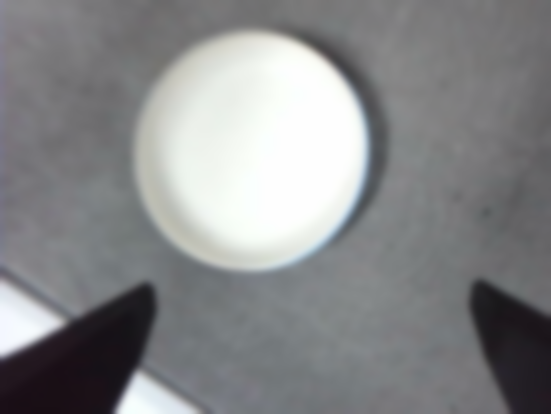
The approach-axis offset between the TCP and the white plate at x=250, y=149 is 27.2 cm.
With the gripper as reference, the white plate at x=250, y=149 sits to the left.
